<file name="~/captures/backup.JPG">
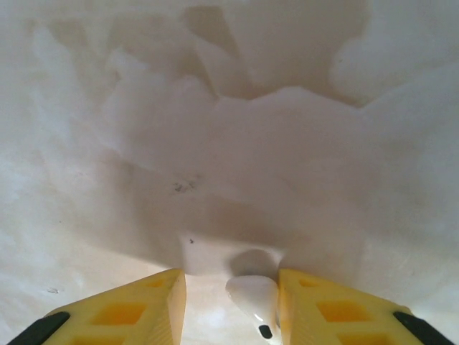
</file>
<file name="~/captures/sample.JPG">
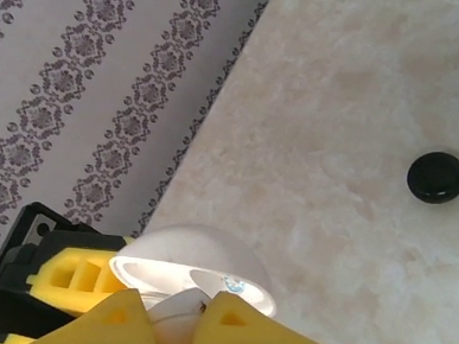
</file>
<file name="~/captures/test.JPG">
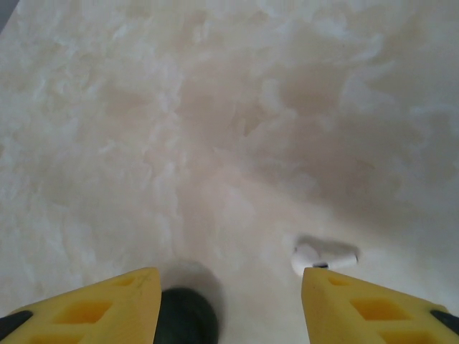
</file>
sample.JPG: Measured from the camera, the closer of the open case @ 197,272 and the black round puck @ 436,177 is the open case.
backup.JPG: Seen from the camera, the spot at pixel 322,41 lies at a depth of 6.2cm.
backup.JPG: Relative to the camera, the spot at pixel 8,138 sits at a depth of 8.9cm.
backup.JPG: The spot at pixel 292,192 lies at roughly 7.8cm from the camera.
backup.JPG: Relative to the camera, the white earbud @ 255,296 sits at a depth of 9.1cm.
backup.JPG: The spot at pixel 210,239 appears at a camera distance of 9.1cm.
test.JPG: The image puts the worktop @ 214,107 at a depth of 19.6cm.
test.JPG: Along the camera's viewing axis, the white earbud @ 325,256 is 15.3cm out.
